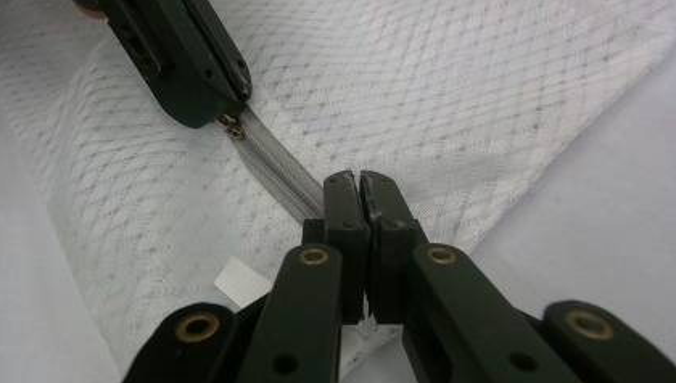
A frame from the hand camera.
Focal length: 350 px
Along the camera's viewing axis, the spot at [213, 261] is 102 mm out.
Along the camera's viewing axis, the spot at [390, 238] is 73 mm out.
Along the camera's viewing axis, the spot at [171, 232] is 107 mm out.
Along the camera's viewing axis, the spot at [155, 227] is 107 mm out.
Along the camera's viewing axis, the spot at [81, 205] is 116 mm out.
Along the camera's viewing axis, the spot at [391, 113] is 122 mm out.
